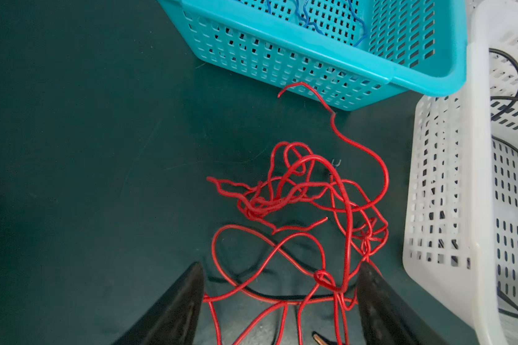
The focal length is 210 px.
Along the tool axis, the teal basket at [211, 12] sits beyond the tool tip by 87 mm.
To line the gripper up with the teal basket at [211, 12], it needs to move 38 mm left.
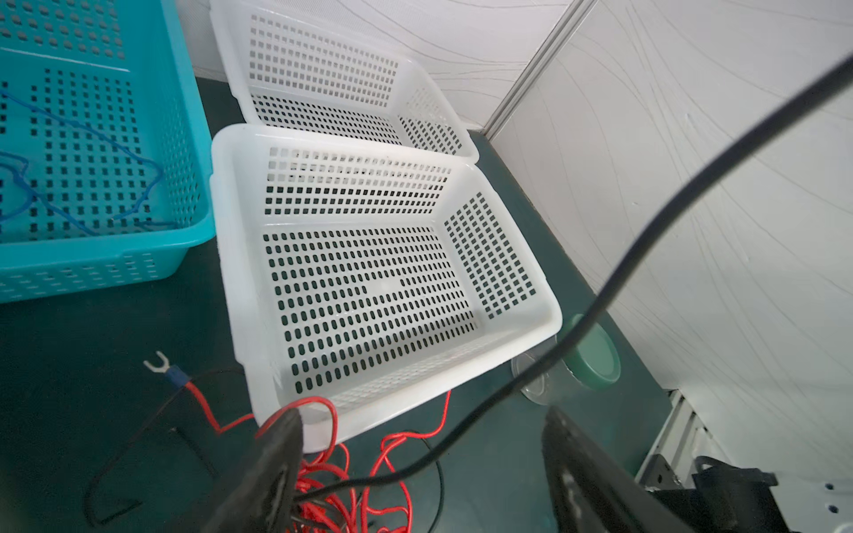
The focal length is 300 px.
Along the tool axis, the white basket at [383, 278] sits beyond the tool tip by 277 mm.
To line the gripper up with the white basket at [383, 278], it needs to move 45 mm left.
